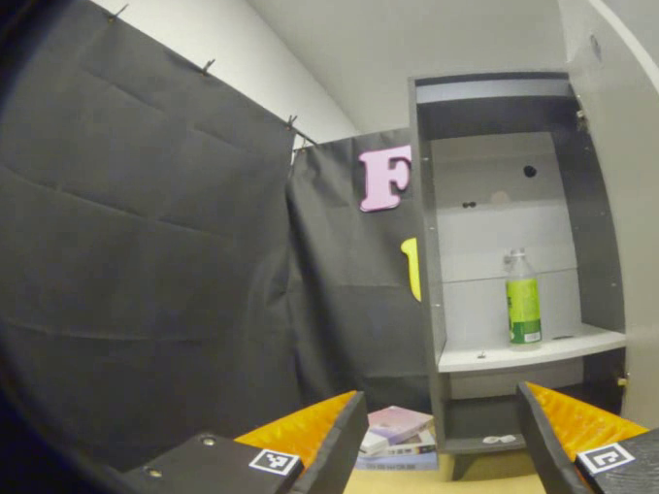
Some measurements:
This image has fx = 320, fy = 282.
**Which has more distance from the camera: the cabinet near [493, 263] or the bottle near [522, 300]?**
the cabinet

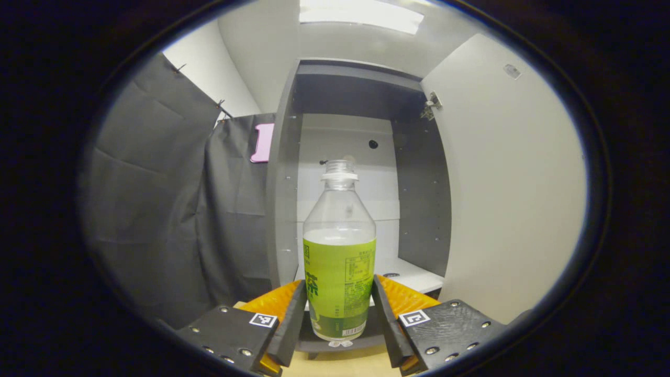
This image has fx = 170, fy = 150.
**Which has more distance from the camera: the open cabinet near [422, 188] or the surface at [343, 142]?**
the surface at [343, 142]

